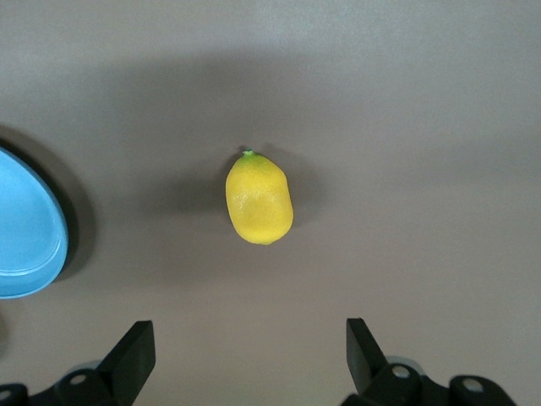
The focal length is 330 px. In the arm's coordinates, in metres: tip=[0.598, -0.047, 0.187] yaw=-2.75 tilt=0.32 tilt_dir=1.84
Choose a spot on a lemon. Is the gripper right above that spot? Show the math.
Lemon: at (259, 207)
Going straight down, the gripper lands at: (264, 208)
Error right in the picture ≈ -0.004 m
Error up in the picture ≈ 0.002 m
Picture right, in the arm's axes = (cos(yaw), sin(yaw)) = (cos(-2.75), sin(-2.75)) = (-0.924, -0.382)
Picture up, in the arm's axes = (-sin(yaw), cos(yaw)) = (0.382, -0.924)
Move = error right · picture right + error up · picture up = -0.004 · (-0.924, -0.382) + 0.002 · (0.382, -0.924) = (0.004, 0.000) m
New position = tip + move = (0.598, -0.047) + (0.004, 0.000) = (0.602, -0.047) m
Distance to move = √(0.004² + 0.000²) = 0.004 m
Lined up (within 0.02 m)? 0.004 < 0.02, so yes
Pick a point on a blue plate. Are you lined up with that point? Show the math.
Blue plate: at (32, 222)
Going straight down, the gripper lands at: (264, 208)
Error right in the picture ≈ -0.255 m
Error up in the picture ≈ -0.040 m
Picture right, in the arm's axes = (cos(yaw), sin(yaw)) = (cos(-2.75), sin(-2.75)) = (-0.924, -0.382)
Picture up, in the arm's axes = (-sin(yaw), cos(yaw)) = (0.382, -0.924)
Move = error right · picture right + error up · picture up = -0.255 · (-0.924, -0.382) + (-0.040) · (0.382, -0.924) = (0.220, 0.134) m
New position = tip + move = (0.598, -0.047) + (0.220, 0.134) = (0.818, 0.087) m
Distance to move = √(0.220² + 0.134²) = 0.258 m
Lined up (within 0.02 m)? 0.258 ≥ 0.02, so no
